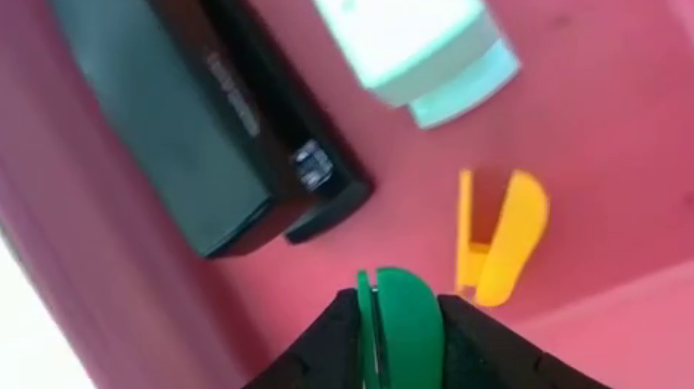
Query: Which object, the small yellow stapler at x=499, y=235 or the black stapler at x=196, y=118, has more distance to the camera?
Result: The small yellow stapler
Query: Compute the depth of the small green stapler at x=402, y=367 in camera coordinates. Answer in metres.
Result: 0.087 metres
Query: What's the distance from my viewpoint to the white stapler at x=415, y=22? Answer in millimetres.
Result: 95 millimetres
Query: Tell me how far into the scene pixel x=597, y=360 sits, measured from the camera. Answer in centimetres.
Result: 14.6 centimetres
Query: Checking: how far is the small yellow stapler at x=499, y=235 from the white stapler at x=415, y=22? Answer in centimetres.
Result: 6.7 centimetres
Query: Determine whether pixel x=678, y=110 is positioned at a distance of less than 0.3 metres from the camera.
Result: Yes
